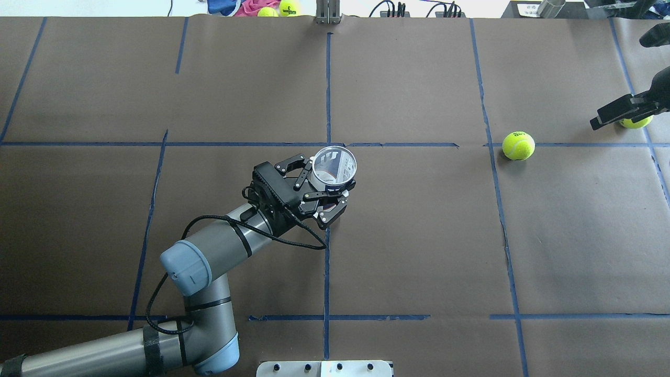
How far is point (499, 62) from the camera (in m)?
0.988
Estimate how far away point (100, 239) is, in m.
0.809
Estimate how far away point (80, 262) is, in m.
0.790
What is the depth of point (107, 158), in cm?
88.0
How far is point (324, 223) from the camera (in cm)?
60.6
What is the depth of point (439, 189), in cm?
85.9
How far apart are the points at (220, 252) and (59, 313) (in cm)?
49.4
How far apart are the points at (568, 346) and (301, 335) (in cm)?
54.2
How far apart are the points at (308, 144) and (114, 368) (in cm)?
57.6
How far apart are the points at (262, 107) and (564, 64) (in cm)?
81.4
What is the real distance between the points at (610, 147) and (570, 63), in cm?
25.4
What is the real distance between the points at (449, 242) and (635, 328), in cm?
41.0
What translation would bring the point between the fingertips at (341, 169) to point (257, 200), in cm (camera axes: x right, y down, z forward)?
-12.8, 5.3, -12.3
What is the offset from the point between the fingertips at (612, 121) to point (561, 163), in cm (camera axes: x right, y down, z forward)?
1.8, 6.8, 18.7
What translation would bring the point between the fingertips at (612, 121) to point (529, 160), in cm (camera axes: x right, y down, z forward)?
-6.3, 6.0, 18.5
